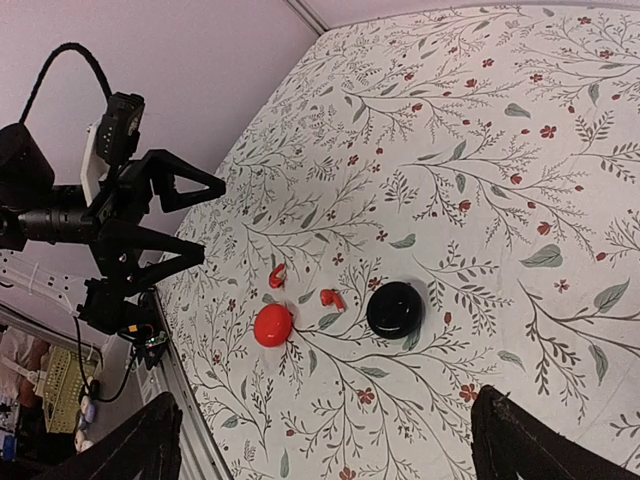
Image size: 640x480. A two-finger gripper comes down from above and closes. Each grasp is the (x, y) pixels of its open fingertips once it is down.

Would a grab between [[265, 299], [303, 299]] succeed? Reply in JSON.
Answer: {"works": false, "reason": "slips"}

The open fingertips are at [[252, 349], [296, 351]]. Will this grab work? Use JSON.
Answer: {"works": false, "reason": "slips"}

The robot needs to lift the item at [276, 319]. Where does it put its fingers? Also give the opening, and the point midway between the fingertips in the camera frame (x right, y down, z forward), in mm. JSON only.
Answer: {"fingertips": [[265, 357], [288, 298]], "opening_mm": 70, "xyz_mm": [-49, 98, 364]}

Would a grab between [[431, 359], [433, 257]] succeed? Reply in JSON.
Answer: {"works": false, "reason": "slips"}

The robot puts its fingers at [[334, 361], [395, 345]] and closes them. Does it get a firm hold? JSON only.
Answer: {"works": false, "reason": "finger_hits_object"}

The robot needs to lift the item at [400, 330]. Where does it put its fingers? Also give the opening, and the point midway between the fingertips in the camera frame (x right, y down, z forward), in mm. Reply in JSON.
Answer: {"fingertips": [[376, 347], [419, 277]], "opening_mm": 70, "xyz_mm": [65, 63, 278]}

